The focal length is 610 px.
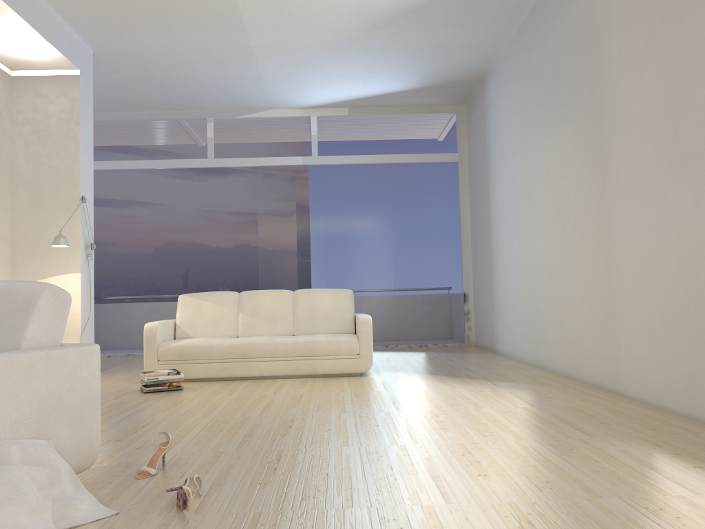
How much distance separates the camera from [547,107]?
5.67 meters

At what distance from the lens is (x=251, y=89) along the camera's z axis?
8220 millimetres

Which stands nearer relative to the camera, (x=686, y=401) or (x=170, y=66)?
(x=686, y=401)

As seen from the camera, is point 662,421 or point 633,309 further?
point 633,309

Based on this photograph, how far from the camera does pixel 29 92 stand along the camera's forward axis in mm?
6419

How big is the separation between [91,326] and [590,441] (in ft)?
17.6

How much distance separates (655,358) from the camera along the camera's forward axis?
3873mm

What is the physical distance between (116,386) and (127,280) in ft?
26.0

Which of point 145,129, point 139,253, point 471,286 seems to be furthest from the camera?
point 139,253

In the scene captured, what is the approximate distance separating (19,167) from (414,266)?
5.25 meters

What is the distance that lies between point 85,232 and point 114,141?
14.3 ft

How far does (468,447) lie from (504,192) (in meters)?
4.70

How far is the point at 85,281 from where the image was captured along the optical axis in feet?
21.1

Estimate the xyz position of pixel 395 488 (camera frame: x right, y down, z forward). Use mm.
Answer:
(166, 866, 2361)

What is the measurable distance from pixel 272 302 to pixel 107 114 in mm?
4597

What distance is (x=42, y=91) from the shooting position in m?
6.42

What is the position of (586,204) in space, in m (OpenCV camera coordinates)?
(1.86, -0.47, 4.85)

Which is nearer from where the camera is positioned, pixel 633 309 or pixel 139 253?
pixel 633 309

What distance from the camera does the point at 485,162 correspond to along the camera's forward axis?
26.5 feet

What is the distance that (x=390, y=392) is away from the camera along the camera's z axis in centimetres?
474

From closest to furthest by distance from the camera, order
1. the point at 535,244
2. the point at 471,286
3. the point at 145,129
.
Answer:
the point at 535,244 → the point at 471,286 → the point at 145,129

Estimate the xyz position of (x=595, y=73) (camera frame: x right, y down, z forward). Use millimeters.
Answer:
(1843, -1447, 4624)

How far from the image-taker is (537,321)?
613cm
